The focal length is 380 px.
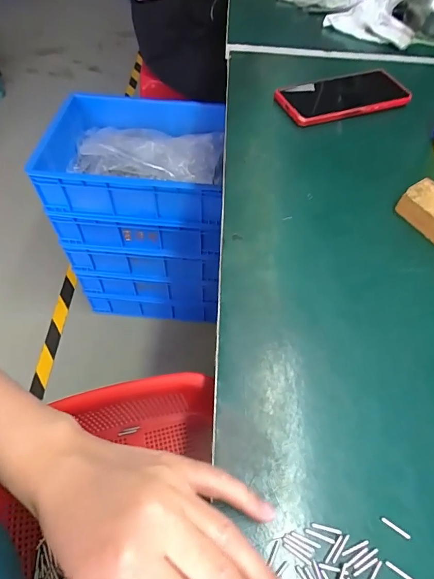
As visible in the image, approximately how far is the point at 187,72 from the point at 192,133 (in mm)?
363

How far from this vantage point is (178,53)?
3.377ft

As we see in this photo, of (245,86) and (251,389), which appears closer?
(251,389)

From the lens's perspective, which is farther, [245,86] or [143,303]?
[143,303]

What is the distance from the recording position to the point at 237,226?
36.0 centimetres

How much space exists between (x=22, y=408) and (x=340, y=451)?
210 millimetres

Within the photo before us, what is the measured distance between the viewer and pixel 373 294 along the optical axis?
13.04 inches

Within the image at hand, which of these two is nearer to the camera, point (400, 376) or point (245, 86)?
point (400, 376)

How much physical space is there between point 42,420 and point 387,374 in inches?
9.74

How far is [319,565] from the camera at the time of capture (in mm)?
217

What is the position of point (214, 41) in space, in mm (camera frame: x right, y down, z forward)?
(-7, -642, 978)

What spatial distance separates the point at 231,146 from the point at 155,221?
0.39 m

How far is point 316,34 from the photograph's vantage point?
0.65m

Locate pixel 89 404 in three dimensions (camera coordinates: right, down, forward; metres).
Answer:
(-0.108, 0.097, 0.320)

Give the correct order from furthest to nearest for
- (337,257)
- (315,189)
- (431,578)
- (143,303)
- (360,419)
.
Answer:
(143,303), (315,189), (337,257), (360,419), (431,578)

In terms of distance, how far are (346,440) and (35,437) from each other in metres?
0.20

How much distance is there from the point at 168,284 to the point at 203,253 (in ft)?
0.52

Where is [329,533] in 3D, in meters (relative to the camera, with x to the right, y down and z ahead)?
(0.067, 0.146, 0.226)

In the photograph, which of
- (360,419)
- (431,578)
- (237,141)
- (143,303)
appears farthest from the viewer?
(143,303)

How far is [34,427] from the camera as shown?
0.23 m

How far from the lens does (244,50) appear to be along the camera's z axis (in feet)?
1.78

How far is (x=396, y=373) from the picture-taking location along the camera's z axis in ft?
0.96

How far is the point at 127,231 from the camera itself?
839 mm
